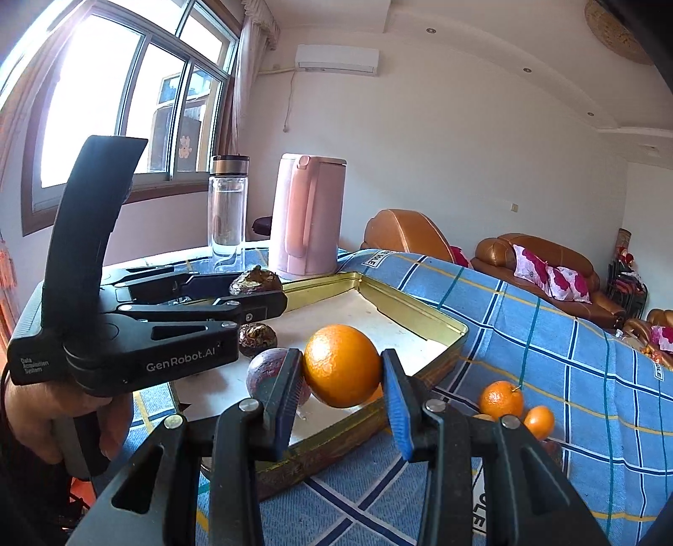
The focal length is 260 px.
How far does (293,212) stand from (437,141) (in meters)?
2.419

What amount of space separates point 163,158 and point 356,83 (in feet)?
6.083

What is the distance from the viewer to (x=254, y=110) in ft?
6.687

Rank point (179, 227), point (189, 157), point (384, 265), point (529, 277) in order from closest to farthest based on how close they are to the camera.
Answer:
point (384, 265) → point (179, 227) → point (189, 157) → point (529, 277)

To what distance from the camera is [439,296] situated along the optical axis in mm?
389

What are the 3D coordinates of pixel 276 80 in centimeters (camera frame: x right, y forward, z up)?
(-63.3, 189.8, 209.2)

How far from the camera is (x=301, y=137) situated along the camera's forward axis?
85.31 inches

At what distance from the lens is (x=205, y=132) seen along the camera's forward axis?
1715 mm

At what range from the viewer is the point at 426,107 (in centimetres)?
196.1

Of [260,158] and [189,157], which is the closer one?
[189,157]

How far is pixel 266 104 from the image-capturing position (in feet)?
6.609

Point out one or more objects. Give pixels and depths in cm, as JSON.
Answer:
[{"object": "large orange", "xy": [342, 365], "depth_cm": 10.2}]

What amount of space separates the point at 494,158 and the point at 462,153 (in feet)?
1.257

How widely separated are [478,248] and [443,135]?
1208 millimetres

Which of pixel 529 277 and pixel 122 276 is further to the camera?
pixel 529 277

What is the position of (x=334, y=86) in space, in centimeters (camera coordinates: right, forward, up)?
(-4.7, 192.9, 195.7)

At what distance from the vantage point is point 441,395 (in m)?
0.231

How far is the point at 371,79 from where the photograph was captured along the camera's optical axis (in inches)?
73.81
